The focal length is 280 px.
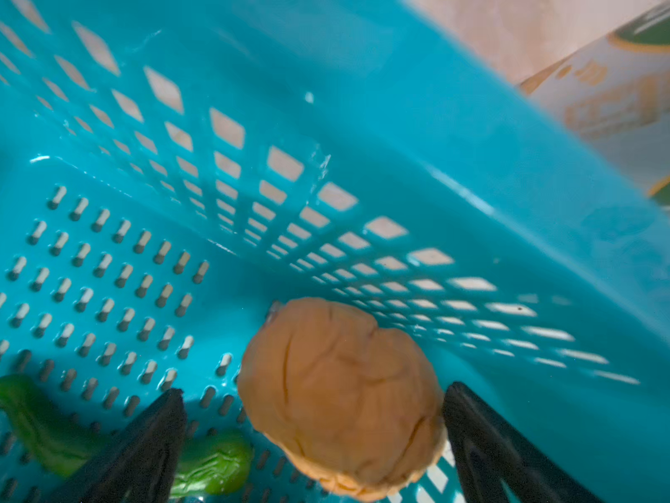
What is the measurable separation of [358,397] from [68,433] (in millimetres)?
116

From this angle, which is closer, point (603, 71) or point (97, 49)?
point (97, 49)

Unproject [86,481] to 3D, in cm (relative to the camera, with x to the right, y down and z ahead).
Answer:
(-5.3, 4.6, 5.8)

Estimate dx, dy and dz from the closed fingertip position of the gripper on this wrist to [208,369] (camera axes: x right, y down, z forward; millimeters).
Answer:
(-49, 3, 30)

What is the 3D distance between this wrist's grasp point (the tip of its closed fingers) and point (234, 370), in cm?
5.1

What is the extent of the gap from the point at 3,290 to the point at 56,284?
0.060ft

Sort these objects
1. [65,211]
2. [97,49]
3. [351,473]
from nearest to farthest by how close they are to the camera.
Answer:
[97,49] < [351,473] < [65,211]

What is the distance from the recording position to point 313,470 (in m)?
0.088

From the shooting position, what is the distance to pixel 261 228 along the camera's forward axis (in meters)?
0.083

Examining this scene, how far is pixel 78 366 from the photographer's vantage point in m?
0.112

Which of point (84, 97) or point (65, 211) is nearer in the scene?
point (84, 97)

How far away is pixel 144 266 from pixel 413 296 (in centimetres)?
10.9

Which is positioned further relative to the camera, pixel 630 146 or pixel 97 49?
pixel 630 146

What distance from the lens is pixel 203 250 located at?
122 millimetres

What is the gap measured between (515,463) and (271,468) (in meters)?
0.111

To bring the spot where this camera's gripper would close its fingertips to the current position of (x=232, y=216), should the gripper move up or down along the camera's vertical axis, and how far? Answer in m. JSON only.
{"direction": "up", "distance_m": 0.057}

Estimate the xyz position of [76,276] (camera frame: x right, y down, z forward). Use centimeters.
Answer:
(-10.7, 1.0, 10.9)

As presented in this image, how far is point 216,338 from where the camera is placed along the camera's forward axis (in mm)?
126

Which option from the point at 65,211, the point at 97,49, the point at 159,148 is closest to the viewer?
the point at 97,49

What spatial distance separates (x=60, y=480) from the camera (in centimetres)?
11.2

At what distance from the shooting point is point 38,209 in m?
0.104

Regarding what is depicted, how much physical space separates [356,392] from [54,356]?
4.86 inches

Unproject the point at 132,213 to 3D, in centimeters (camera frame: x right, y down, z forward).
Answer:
(-8.6, -1.5, 11.3)

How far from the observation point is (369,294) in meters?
0.100

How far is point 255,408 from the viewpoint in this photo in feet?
0.300

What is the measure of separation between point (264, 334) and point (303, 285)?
0.038m

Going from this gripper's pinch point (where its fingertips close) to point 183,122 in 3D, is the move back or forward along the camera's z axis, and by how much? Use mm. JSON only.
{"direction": "back", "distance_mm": 48}
